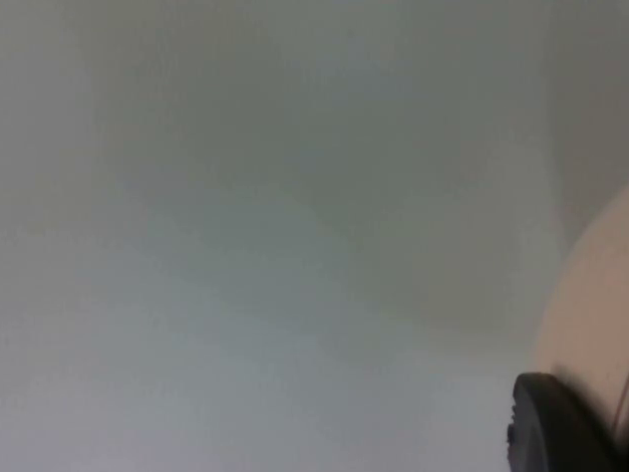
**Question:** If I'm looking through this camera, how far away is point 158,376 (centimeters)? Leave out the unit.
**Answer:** 23.4

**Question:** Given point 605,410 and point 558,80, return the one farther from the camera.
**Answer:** point 558,80

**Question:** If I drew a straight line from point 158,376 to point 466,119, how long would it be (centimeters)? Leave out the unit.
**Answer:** 14.9

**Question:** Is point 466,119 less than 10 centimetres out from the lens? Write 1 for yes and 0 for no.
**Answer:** 0

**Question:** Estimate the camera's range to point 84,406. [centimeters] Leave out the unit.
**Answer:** 23.5

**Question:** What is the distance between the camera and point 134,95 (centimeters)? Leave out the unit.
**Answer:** 22.0

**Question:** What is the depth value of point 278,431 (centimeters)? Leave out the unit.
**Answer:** 23.6

